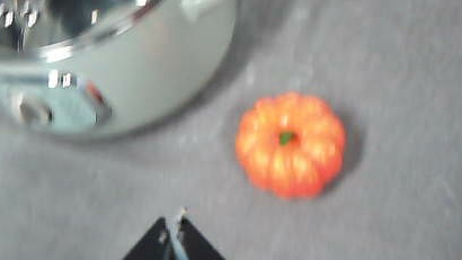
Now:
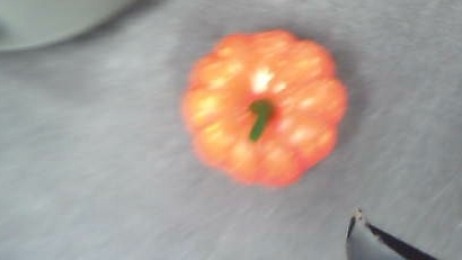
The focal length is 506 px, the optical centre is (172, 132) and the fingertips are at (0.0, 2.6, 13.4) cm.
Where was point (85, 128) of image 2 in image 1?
[165, 183]
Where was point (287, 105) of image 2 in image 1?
[304, 132]
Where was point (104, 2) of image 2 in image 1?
[175, 94]
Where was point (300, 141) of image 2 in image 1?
[317, 156]
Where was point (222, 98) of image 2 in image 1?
[260, 134]
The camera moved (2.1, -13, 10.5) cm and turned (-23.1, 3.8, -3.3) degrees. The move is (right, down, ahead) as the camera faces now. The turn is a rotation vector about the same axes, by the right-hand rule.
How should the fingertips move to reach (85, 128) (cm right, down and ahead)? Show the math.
Same point in image 1: (165, 183)
Lens distortion: small
With the camera's turn undone = (165, 183) rotated by (23.1, -3.8, 3.3) degrees = (133, -28)
Parallax in y = -28 - 128 = -156 px
Pixels from centre = -28 - 132 = -160 px
Depth = (focal length * move down - pixels from centre * move ahead) / parallax = (506 * (-13) - (-160) * 10.5) / (-156) = (-6578 - (-1680)) / (-156) = -4898 / (-156) = 31.4 cm
Right of the camera = (x - centre x) * depth / focal length = (85 - 172) * 31.4 / 506 = -5.4 cm
Down from the camera = (y - centre y) * depth / focal length = (128 - 132) * 31.4 / 506 = -0.2 cm
From the fingertips = (right, down, depth) - fingertips = (-5.4, -0.2, 31.4) - (0.0, 2.6, 13.4) = (-5.4, -2.8, 18.0) cm
Between the fingers? no
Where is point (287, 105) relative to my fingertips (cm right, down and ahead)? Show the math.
Same point in image 1: (304, 132)
Lens distortion: small
With the camera's turn undone = (304, 132) rotated by (23.1, -3.8, 3.3) degrees = (284, -74)
Parallax in y = -74 - 105 = -179 px
Pixels from centre = -74 - 132 = -206 px
Depth = (focal length * move down - pixels from centre * move ahead) / parallax = (506 * (-13) - (-206) * 10.5) / (-179) = (-6578 - (-2163)) / (-179) = -4415 / (-179) = 24.7 cm
Right of the camera = (x - centre x) * depth / focal length = (287 - 172) * 24.7 / 506 = 5.6 cm
Down from the camera = (y - centre y) * depth / focal length = (105 - 132) * 24.7 / 506 = -1.3 cm
From the fingertips = (right, down, depth) - fingertips = (5.6, -1.3, 24.7) - (0.0, 2.6, 13.4) = (5.6, -3.9, 11.3) cm
Between the fingers? no
